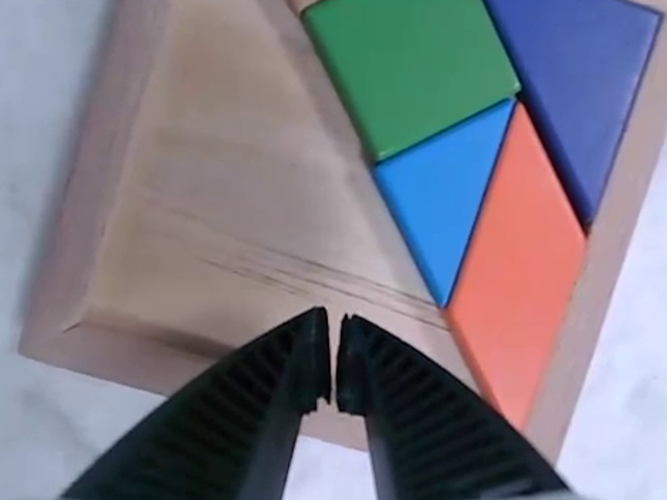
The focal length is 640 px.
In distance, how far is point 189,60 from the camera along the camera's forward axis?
0.454 feet

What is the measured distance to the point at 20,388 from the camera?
0.14 metres

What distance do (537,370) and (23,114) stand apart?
0.407 ft

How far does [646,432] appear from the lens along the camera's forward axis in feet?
0.49

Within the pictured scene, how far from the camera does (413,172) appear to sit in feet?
0.44

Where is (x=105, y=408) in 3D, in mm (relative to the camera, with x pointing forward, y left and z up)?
(145, 50, -35)

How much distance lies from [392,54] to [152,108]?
0.173 feet

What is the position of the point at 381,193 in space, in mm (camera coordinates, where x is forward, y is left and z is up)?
(138, -10, 12)

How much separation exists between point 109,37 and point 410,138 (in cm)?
6.7

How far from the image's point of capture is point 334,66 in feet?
0.43

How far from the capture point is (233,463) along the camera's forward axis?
0.09 meters

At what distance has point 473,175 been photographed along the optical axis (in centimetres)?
13.4

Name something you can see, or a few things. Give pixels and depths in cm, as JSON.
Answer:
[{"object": "green square", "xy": [409, 49], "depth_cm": 13.1}, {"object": "light blue triangle", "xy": [444, 189], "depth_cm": 13.4}, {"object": "dark blue triangle", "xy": [572, 49], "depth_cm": 13.3}, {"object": "orange parallelogram", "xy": [515, 276], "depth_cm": 13.7}, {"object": "square wooden tray", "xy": [176, 247], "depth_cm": 14.1}]

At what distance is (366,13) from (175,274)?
6.9 centimetres

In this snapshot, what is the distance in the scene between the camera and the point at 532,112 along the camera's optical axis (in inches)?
5.27
